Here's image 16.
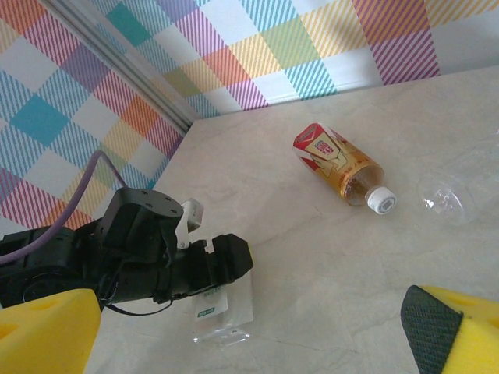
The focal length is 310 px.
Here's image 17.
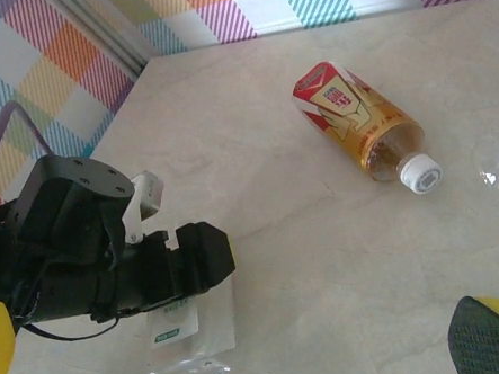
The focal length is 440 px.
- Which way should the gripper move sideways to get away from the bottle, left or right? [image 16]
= left
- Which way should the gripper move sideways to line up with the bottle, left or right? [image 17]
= right
